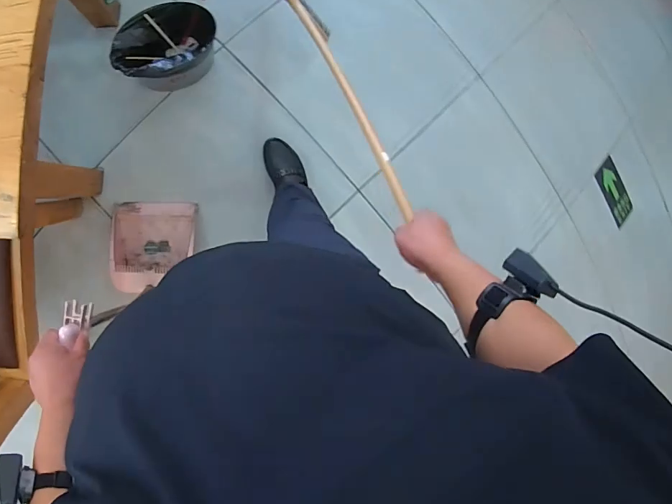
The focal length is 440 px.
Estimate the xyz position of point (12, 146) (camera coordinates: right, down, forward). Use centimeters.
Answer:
(-42.7, -14.8, 46.4)

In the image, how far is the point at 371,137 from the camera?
0.73 meters

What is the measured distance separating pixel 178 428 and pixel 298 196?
3.272 feet

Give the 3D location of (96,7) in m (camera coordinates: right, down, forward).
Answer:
(-0.617, -0.681, 0.937)

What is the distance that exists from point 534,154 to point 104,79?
4.894 feet

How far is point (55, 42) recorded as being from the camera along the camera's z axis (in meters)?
1.01

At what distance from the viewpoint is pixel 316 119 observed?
1322mm

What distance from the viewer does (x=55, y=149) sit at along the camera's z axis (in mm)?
1130

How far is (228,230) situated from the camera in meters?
1.30

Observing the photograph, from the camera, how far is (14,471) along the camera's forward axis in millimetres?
326

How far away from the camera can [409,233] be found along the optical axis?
57.4 cm

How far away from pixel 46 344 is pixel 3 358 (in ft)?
1.56

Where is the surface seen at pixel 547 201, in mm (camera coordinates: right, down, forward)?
(833, -194, 1573)

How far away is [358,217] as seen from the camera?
1304 mm

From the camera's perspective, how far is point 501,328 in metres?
0.42

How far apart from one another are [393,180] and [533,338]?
0.36 meters
